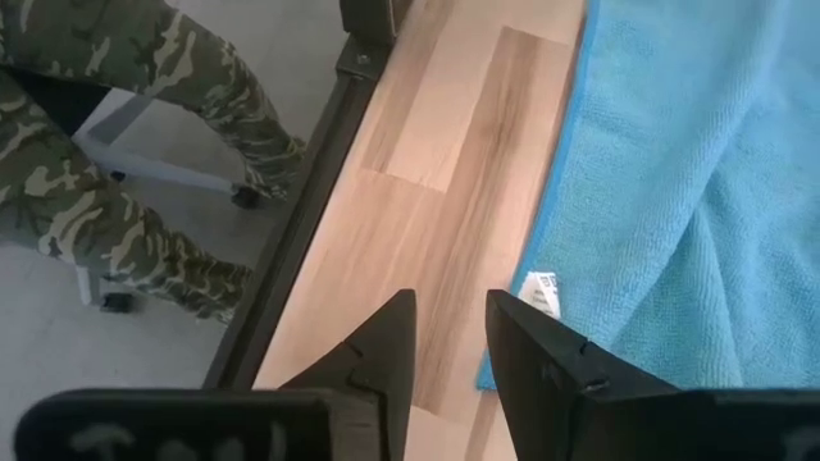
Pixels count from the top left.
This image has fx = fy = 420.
As the wrist camera sees it, which direction, left or right, takes the gripper away from contact with the small white tag @ (540,290)? Answer: Left
Would taping a card over the left half of the image leave the teal towel @ (675,236) mostly uncovered? Answer: Yes
